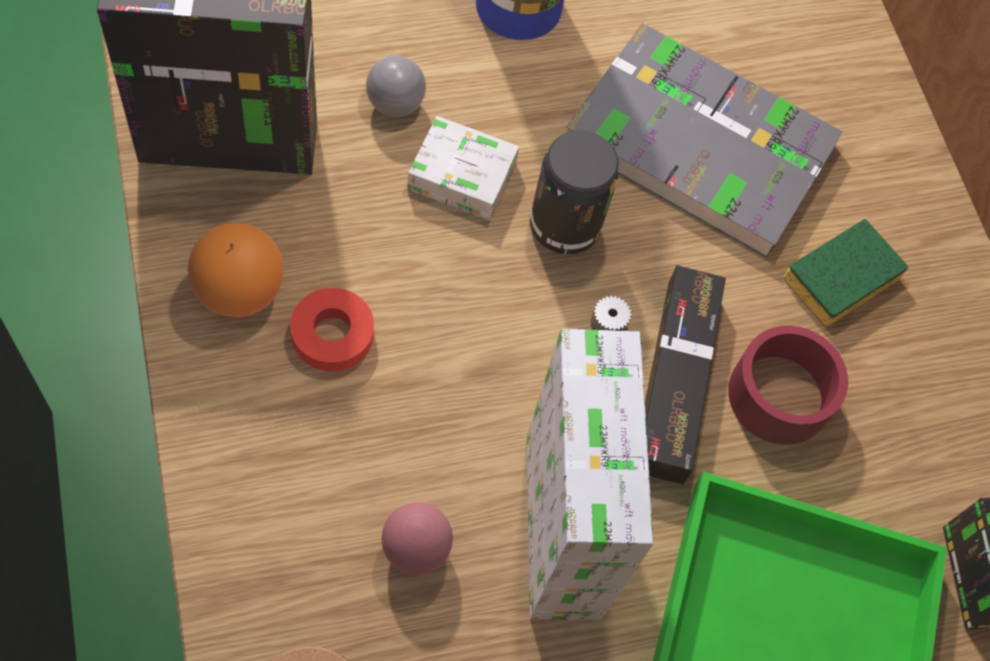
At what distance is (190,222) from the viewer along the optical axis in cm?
116.9

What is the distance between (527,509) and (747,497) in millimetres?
183

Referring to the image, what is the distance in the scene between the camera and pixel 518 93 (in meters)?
1.27

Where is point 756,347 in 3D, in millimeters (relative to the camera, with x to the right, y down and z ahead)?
(224, 14, 1113)

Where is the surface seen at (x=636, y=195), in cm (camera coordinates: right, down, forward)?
(13.4, -12.7, 122.7)

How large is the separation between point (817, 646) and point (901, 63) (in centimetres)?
61.7

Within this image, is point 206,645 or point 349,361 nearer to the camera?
point 206,645

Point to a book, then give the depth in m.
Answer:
(706,138), 1.233 m

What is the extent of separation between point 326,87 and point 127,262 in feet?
3.41

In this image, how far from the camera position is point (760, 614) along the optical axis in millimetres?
1057

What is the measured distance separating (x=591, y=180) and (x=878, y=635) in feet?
1.45

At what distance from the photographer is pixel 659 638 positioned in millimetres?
1035

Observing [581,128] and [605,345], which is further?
[581,128]

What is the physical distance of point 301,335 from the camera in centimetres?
111.0

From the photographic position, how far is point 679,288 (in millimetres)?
1147

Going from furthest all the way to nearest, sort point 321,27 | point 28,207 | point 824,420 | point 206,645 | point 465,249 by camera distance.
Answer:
point 28,207 → point 321,27 → point 465,249 → point 824,420 → point 206,645

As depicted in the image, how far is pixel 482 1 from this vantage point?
1.28 m

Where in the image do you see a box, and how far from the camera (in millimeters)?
[462,168], 1188 millimeters

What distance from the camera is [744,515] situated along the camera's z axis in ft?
3.59
